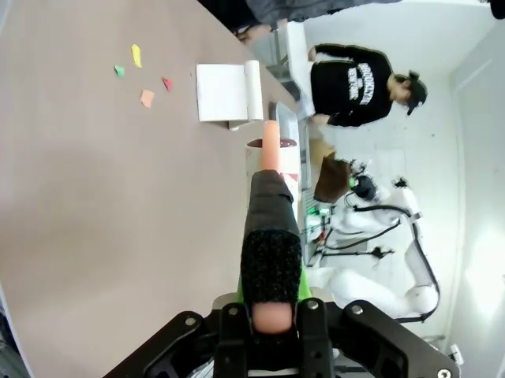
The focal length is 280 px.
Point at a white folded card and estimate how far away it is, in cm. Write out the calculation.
Position in the image: (226, 94)
Endpoints: (196, 96), (261, 92)
Span in pixels = sqrt((261 - 196)^2 + (96 - 92)^2) = 65 px
Actual span: about 11.3 cm
Distance from the camera = focal length * actual span / span in pixels = 280 * 11.3 / 65 = 48.7 cm
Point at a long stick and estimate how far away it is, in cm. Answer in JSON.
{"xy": [271, 197], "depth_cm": 11.8}
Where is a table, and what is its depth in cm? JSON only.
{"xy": [79, 205], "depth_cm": 24.3}
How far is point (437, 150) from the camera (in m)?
3.378
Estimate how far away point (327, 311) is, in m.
0.104
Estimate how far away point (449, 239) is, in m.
3.411
